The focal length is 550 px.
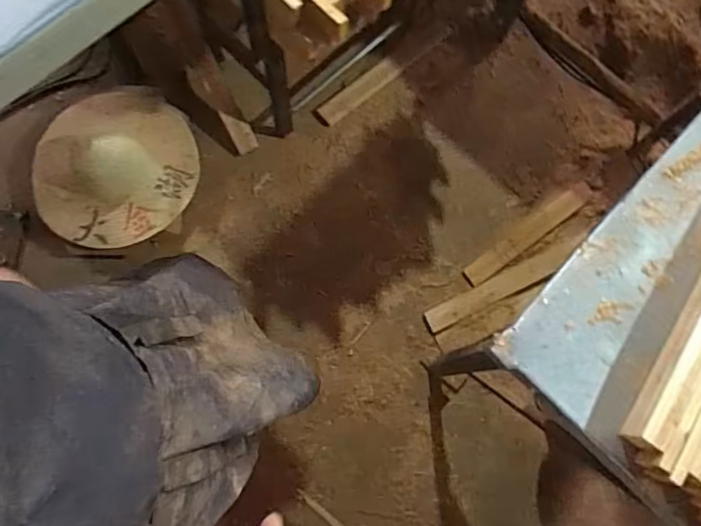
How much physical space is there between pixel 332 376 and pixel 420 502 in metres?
0.38

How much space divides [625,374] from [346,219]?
88.6cm

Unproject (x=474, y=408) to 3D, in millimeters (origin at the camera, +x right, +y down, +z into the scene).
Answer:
(324, 380, 1442)

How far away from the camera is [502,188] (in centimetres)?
158.6

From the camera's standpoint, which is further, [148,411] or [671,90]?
[671,90]

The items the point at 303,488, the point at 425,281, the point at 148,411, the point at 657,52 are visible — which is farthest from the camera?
the point at 657,52

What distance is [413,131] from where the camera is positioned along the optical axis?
5.293 feet

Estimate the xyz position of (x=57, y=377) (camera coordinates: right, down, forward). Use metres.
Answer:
(-0.189, 0.074, 0.357)

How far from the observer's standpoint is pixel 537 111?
1642mm

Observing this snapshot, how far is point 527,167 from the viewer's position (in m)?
1.61

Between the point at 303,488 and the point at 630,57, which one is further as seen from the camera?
the point at 630,57

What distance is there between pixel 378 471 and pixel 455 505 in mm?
205

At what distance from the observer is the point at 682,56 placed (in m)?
1.65

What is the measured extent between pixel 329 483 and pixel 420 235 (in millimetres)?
699

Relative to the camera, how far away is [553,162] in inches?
63.31

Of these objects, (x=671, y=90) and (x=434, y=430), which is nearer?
(x=434, y=430)

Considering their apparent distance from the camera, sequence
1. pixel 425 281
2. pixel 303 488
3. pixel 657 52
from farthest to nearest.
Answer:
pixel 657 52
pixel 425 281
pixel 303 488

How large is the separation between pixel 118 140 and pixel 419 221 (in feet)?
2.66

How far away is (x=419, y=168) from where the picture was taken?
1606 mm

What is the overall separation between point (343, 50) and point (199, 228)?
65.2 cm

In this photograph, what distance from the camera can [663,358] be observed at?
32.88 inches

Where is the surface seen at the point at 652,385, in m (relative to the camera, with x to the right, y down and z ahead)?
(0.451, 0.182, 0.824)

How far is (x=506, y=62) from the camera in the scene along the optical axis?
167.9 cm
